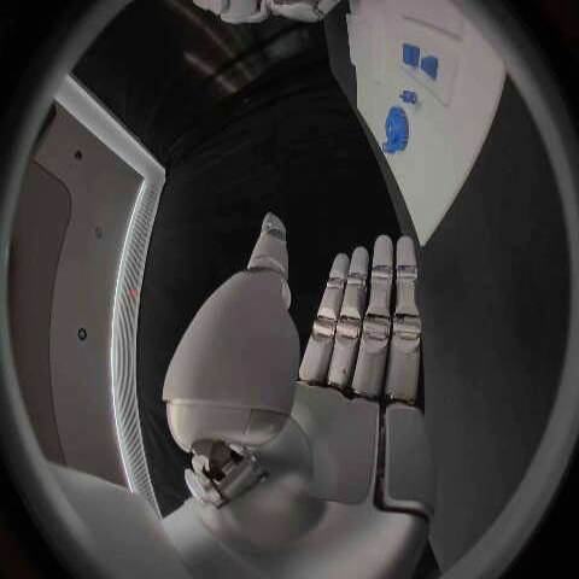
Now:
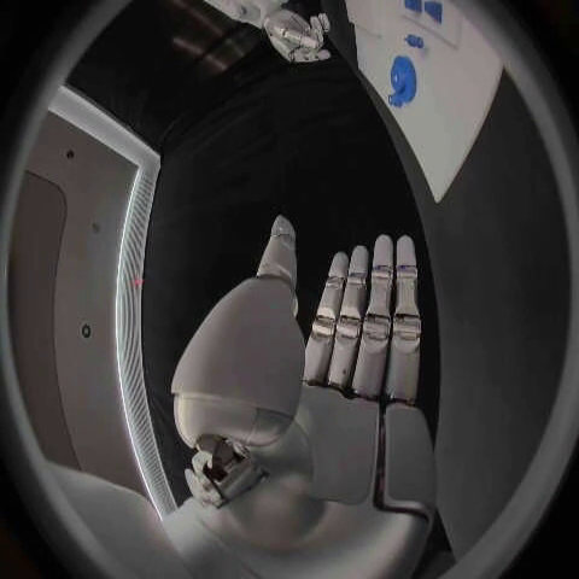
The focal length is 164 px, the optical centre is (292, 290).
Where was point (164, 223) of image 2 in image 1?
[166, 237]
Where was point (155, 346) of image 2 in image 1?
[149, 357]
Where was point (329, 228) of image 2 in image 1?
[325, 258]
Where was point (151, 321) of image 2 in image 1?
[147, 332]
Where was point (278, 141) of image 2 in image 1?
[279, 169]
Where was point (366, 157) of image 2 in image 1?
[362, 189]
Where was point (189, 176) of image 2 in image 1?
[193, 194]
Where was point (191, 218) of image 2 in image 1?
[192, 236]
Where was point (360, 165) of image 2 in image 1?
[356, 197]
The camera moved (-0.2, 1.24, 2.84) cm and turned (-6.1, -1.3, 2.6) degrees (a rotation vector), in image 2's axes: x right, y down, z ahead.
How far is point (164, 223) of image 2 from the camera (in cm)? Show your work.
Same point in image 1: (166, 237)
Lens distortion: too large to triangulate
Estimated depth ≈ 102.0 cm
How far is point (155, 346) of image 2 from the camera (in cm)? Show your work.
Same point in image 1: (149, 357)
Lens distortion: too large to triangulate
Estimated depth ≈ 89.4 cm
